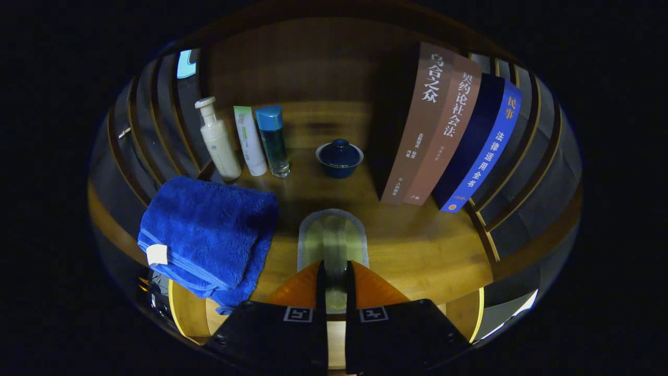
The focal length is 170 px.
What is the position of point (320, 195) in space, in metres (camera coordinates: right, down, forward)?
(-0.028, 0.001, 0.268)

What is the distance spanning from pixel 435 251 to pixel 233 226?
255 mm

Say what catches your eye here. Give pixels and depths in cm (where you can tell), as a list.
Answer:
- blue-capped clear bottle (274,141)
- white tube (249,140): 23.4 cm
- white pump bottle (219,141): 21.4 cm
- wooden countertop (417,246): 20.6 cm
- dark blue lidded cup (339,158): 25.5 cm
- folded blue towel (209,235): 13.9 cm

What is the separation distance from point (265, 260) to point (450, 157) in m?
0.276

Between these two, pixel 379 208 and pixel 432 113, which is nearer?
pixel 432 113

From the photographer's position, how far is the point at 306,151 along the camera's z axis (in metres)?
0.355

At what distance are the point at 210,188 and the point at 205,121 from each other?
12.9 centimetres

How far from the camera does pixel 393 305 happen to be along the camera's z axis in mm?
60

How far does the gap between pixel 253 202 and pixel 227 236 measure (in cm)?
5.3

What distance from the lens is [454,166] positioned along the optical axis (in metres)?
0.210

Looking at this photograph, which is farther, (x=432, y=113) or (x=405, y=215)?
(x=405, y=215)

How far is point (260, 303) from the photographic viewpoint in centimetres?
6.0

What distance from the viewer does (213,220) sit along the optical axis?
0.495 feet

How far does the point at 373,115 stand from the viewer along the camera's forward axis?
293 millimetres

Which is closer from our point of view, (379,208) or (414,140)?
(414,140)

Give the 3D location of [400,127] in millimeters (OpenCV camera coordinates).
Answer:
(73, -92, 178)

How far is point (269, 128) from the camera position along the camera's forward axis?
207 mm

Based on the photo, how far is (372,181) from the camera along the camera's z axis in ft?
0.967
